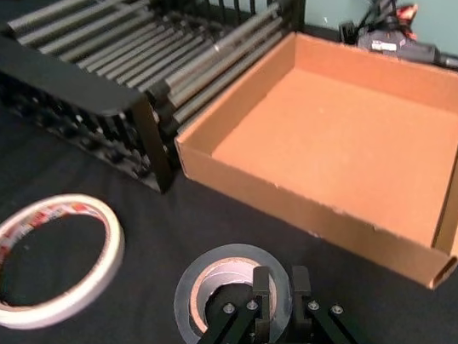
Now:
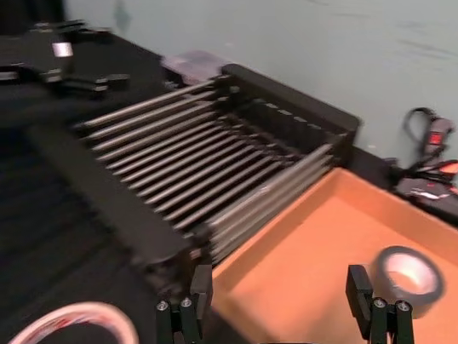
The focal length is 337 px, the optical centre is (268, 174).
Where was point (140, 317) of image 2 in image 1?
[118, 200]
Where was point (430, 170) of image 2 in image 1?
[386, 19]
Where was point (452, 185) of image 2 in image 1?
[409, 30]
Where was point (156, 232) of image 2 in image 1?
[107, 91]
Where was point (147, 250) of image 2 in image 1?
[101, 105]
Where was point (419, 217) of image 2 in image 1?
[381, 62]
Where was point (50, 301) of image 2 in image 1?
[20, 205]
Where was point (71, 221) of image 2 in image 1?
[23, 137]
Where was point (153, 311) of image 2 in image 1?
[131, 193]
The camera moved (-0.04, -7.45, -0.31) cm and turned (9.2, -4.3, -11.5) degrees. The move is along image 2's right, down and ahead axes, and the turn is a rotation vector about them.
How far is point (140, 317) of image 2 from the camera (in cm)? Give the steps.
In image 1: (118, 200)
Lens distortion: small
With the camera's turn undone = (118, 200) rotated by (-9.2, 4.3, 11.5) degrees = (137, 226)
Parallax in y = 226 - 317 = -91 px
Pixels from centre = 226 - 174 = 52 px
Depth = (focal length * move down - pixels from centre * move ahead) / parallax = (337 * (-7.45) - 52 * (-0.31)) / (-91) = (-2510.65 - (-16.12)) / (-91) = -2494.53 / (-91) = 27.4 cm
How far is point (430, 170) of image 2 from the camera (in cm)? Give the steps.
In image 1: (386, 19)
Lens distortion: small
With the camera's turn undone = (386, 19) rotated by (-9.2, 4.3, 11.5) degrees = (431, 104)
Parallax in y = 104 - 170 = -66 px
Pixels from centre = 104 - 174 = -70 px
Depth = (focal length * move down - pixels from centre * move ahead) / parallax = (337 * (-7.45) - (-70) * (-0.31)) / (-66) = (-2510.65 - 21.7) / (-66) = -2532.35 / (-66) = 38.4 cm
